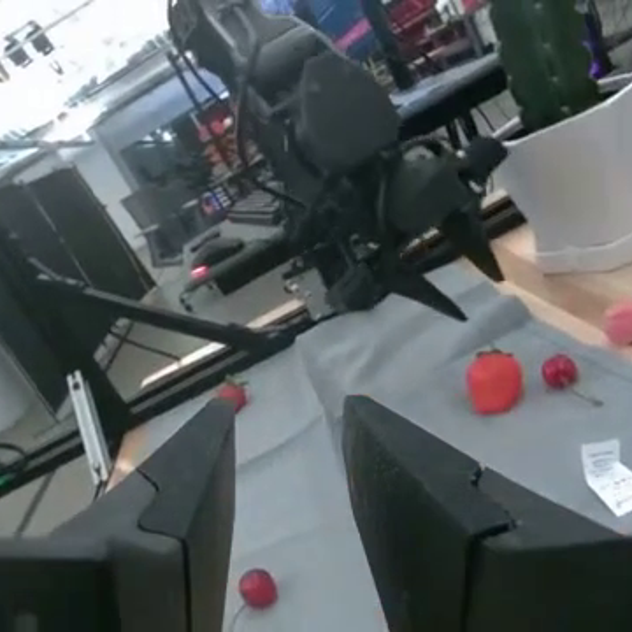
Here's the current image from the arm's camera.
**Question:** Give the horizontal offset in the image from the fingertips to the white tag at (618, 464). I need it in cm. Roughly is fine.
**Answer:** right: 21 centimetres

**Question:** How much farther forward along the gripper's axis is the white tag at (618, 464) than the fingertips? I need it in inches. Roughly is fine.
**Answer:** 7 inches

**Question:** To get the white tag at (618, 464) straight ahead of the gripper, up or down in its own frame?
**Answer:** down

